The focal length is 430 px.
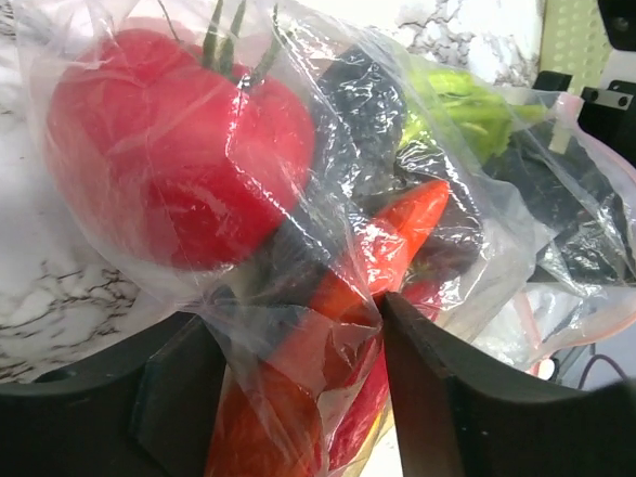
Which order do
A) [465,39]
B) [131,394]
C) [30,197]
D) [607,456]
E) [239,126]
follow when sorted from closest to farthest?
1. [607,456]
2. [131,394]
3. [239,126]
4. [30,197]
5. [465,39]

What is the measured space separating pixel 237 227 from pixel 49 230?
0.267ft

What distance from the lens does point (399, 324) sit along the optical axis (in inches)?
4.45

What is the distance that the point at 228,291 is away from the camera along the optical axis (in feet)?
0.406

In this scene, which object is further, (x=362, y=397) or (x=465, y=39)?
(x=465, y=39)

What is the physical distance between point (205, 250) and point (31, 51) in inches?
3.90

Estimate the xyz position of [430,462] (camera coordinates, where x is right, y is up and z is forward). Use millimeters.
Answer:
(22, -43, 80)

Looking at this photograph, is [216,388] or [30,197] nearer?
[216,388]

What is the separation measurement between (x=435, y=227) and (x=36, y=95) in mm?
148

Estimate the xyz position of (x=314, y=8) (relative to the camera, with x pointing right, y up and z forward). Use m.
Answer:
(-0.002, 0.129, 0.239)

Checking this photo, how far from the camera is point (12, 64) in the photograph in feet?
0.465

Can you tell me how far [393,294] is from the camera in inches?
5.36

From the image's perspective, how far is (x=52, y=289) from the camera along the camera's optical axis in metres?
0.151

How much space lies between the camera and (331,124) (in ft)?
0.503

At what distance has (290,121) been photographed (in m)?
0.134

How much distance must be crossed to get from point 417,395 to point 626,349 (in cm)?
82.2

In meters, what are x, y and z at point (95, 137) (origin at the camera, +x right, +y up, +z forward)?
(-0.060, 0.028, 0.116)

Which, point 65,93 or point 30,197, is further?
point 30,197

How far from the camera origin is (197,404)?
0.107 metres

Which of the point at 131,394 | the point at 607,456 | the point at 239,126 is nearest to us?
the point at 607,456

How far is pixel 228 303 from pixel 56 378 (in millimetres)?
56

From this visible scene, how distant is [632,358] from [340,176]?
80.5cm

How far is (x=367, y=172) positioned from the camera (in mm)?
161
